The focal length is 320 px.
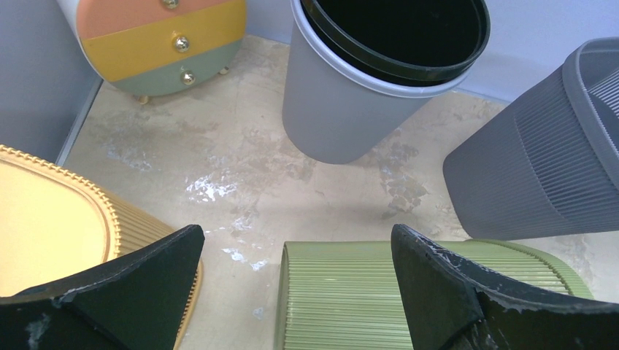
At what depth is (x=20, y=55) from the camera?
41.4cm

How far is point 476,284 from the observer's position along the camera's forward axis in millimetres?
78

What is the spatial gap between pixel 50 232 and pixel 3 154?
0.06m

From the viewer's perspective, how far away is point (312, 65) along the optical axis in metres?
0.36

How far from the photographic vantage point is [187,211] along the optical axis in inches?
19.77

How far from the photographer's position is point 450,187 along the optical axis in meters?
0.62

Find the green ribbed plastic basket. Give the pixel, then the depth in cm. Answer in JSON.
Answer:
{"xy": [343, 291], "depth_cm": 30.2}

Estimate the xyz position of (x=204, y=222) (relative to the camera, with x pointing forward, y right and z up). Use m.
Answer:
(0.503, -0.175, -0.071)

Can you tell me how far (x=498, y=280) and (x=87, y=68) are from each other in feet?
2.18

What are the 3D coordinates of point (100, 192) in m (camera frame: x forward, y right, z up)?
(0.205, -0.141, -0.010)

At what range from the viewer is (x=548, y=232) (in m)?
0.48

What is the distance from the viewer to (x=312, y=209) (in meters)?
0.55

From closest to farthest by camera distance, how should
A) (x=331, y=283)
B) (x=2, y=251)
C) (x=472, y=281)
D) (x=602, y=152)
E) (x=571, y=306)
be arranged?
(x=571, y=306)
(x=472, y=281)
(x=2, y=251)
(x=331, y=283)
(x=602, y=152)

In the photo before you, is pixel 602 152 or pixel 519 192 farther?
pixel 519 192

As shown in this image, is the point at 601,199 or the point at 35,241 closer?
the point at 35,241

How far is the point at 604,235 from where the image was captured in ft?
2.25

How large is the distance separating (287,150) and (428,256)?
1.609 ft

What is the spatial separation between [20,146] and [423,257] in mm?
559
